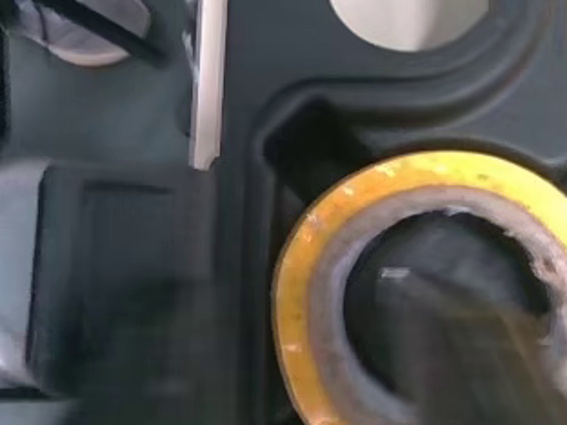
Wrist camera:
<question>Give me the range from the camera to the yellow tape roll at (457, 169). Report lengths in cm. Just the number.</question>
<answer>10.3</answer>
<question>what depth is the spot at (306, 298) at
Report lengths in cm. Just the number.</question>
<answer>9.9</answer>
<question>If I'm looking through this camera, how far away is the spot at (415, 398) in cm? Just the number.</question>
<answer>8.7</answer>
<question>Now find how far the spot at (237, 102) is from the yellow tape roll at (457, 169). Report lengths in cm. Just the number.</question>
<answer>3.3</answer>
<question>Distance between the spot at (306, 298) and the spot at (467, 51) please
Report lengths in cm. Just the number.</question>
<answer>4.2</answer>
